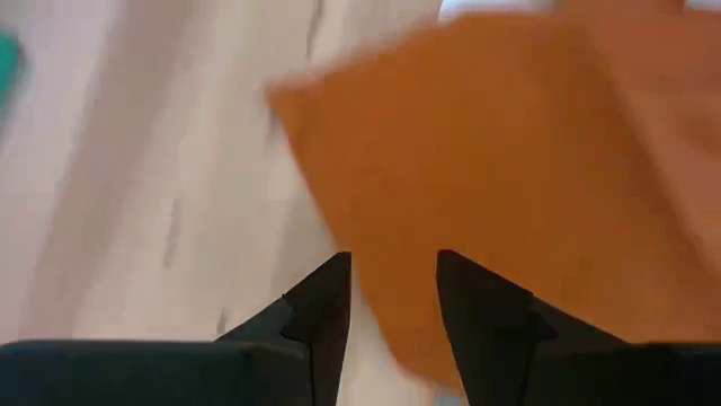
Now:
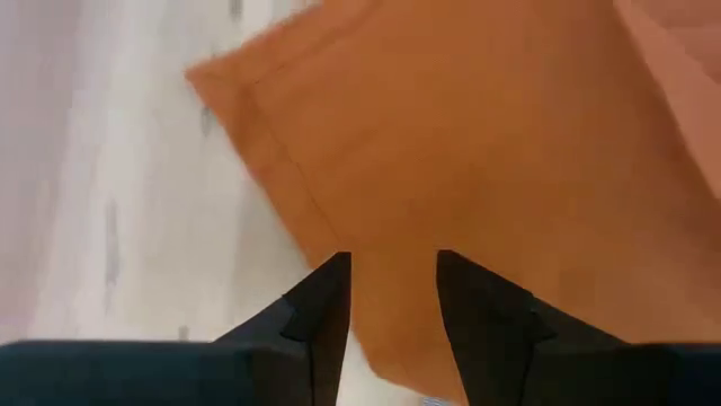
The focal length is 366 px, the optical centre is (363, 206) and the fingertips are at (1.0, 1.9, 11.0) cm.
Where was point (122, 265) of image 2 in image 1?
[177, 253]
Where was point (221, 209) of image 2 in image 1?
[273, 205]
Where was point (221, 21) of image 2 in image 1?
[296, 56]
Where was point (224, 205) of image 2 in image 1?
[275, 202]
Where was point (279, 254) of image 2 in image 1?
[320, 248]
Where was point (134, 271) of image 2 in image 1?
[186, 260]
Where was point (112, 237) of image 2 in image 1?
[173, 226]
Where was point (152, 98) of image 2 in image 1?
[229, 108]
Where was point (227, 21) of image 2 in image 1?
[302, 56]
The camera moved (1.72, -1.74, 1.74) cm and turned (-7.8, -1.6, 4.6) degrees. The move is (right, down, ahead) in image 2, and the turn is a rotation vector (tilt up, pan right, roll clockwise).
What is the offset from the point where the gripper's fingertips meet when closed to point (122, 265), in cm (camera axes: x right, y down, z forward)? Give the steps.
Same point in image 1: (177, 253)
Lens distortion: small
Without the rotation = (177, 253) rotated by (7.8, 1.6, -4.6) degrees = (194, 217)
Shift in x = 194 - 122 = 72 px
Pixels from centre = 194 - 363 = -169 px
Depth = (focal length * move right - pixels from centre * move ahead) / shift = (366 * 1.72 - (-169) * 1.74) / 72 = (629.52 - (-294.06)) / 72 = 923.58 / 72 = 12.8 cm
Right of the camera ≈ -8.6 cm
Down from the camera ≈ 2.1 cm
Offset = (right, down, depth) - fingertips = (-8.6, 2.1, 12.8) - (1.0, 1.9, 11.0) = (-9.6, 0.2, 1.8) cm
Between the fingers? no
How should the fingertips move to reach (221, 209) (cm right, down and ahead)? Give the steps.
Same point in image 1: (273, 205)
Lens distortion: small
Without the rotation = (273, 205) rotated by (7.8, 1.6, -4.6) degrees = (281, 162)
Shift in x = 281 - 221 = 60 px
Pixels from centre = 281 - 363 = -82 px
Depth = (focal length * move right - pixels from centre * move ahead) / shift = (366 * 1.72 - (-82) * 1.74) / 60 = (629.52 - (-142.68)) / 60 = 772.2 / 60 = 12.9 cm
Right of the camera = (x - centre x) * depth / focal length = (221 - 363) * 12.9 / 366 = -5.0 cm
Down from the camera = (y - centre y) * depth / focal length = (209 - 206) * 12.9 / 366 = 0.1 cm
Offset = (right, down, depth) - fingertips = (-5.0, 0.1, 12.9) - (1.0, 1.9, 11.0) = (-6.0, -1.8, 1.9) cm
Between the fingers? no
